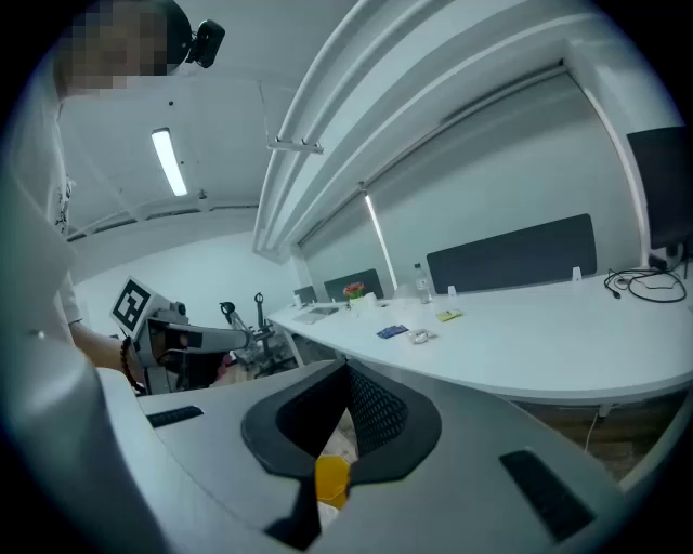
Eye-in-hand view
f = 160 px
[request] the depth at the spot at 233,263?
[reply] approximately 9.5 feet
[request] Depth of the spot at 375,347 from the viewer?
[reply] approximately 1.9 feet
[request] the camera and the spot at 325,347 more than 4 feet apart? Return a boolean.
[reply] true
[request] does the spot at 484,237 exceed 5 feet in distance from the camera
Return a boolean.
[reply] false
[request] I want to know how far the spot at 291,271 is from the camera.
[reply] approximately 9.8 feet
[request] I'd like the distance from the camera to the spot at 352,233.
[reply] approximately 5.6 feet
[request] Give me the direct distance from the spot at 233,263 to the spot at 358,279.
[reply] approximately 9.4 feet
